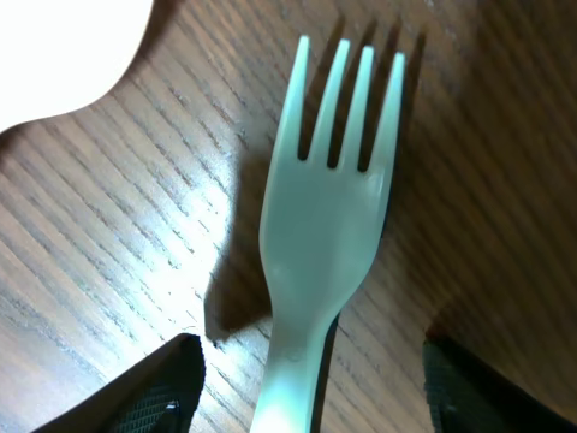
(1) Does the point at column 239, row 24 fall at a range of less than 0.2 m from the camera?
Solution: Yes
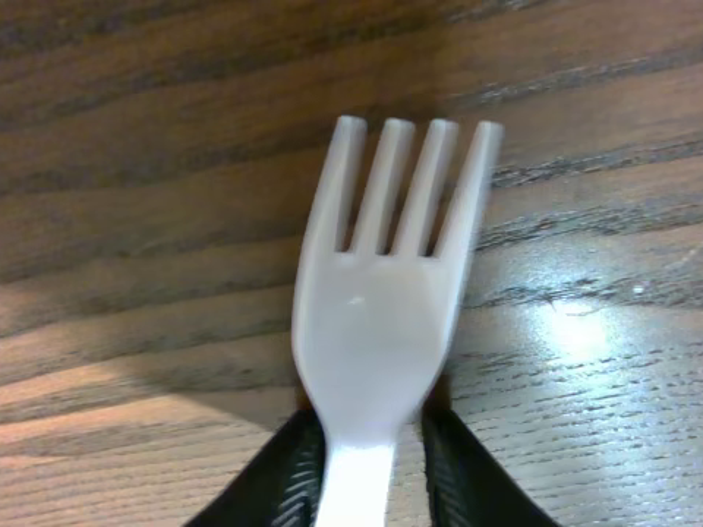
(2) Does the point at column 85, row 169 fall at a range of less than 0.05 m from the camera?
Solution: No
